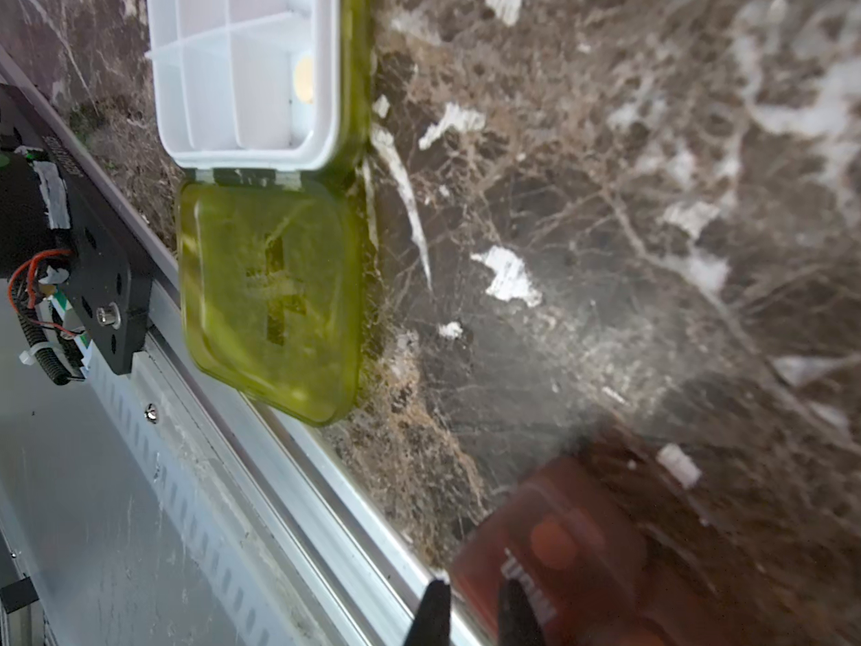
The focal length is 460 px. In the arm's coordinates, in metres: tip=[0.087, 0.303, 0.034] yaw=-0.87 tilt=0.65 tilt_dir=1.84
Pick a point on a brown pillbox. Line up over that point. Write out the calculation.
Brown pillbox: at (601, 607)
Where the gripper would land: (485, 593)
Gap right in the image ≈ 0.023 m
Gap up in the image ≈ 0.005 m, after correcting for the viewing angle (in raw pixels, the point is below the landing spot)
Image right, in the arm's axes = (cos(yaw), sin(yaw)) = (cos(-0.87), sin(-0.87)) = (0.645, -0.764)
Image up, in the arm's axes = (-sin(yaw), cos(yaw)) = (0.764, 0.645)
Move = gap right × image right + gap up × image up = 0.023 × (0.645, -0.764) + 0.005 × (0.764, 0.645) = (0.019, -0.014) m
New position = tip + move = (0.087, 0.303) + (0.019, -0.014) = (0.106, 0.289) m
Distance to move = √(0.019² + (-0.014)²) = 0.024 m
Lined up to begin with (within 0.02 m)? 0.024 ≥ 0.02, so no
